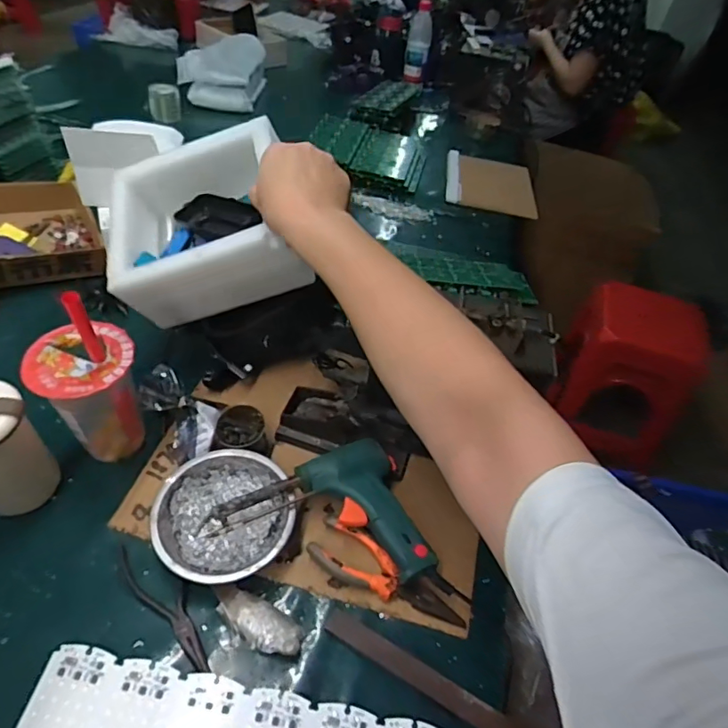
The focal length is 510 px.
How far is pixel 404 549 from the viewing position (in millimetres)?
463

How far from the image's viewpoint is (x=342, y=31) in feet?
4.692

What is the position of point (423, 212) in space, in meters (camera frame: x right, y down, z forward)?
(0.113, -0.291, 0.969)

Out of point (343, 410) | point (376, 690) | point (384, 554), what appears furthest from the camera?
point (343, 410)

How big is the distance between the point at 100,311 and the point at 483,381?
552mm

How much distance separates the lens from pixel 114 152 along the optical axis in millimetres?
620

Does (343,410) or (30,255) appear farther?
(30,255)

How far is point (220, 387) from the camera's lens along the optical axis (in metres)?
0.611

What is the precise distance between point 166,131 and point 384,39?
0.858m

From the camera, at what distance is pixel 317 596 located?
1.540 feet

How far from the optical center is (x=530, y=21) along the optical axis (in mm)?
1842

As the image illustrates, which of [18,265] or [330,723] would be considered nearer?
[330,723]

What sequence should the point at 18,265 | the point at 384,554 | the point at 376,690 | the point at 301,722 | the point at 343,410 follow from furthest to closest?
the point at 18,265, the point at 343,410, the point at 384,554, the point at 376,690, the point at 301,722

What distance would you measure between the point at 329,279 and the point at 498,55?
4.033 feet

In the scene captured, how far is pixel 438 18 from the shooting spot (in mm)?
1474

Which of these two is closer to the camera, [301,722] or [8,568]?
[301,722]

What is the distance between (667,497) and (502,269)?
2.892 ft

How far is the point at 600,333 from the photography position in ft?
4.316

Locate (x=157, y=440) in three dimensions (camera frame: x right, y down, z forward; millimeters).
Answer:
(-228, 85, 556)

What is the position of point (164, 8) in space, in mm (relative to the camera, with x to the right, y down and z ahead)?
(-569, -1013, 1440)

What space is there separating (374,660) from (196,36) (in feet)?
5.576

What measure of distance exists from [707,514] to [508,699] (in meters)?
1.121

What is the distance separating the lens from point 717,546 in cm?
114.0
